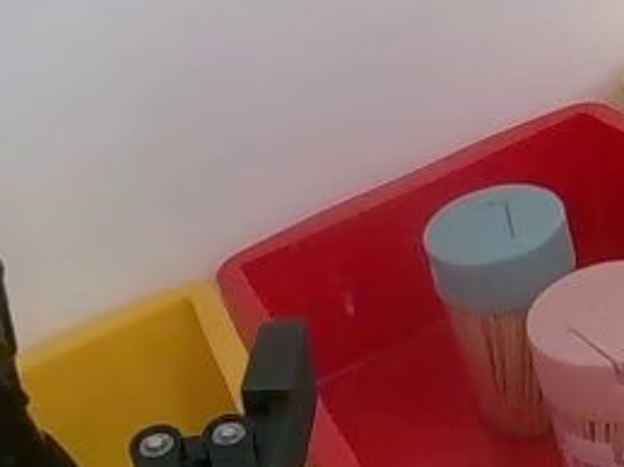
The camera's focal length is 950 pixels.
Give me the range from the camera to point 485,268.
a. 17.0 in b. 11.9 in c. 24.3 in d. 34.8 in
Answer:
b
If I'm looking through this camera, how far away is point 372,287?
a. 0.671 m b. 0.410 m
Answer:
b
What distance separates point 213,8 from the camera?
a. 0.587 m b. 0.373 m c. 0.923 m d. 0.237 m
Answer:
b
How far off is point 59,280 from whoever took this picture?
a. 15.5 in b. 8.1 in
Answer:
a
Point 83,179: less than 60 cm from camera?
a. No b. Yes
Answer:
b
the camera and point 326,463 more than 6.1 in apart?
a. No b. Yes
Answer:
b
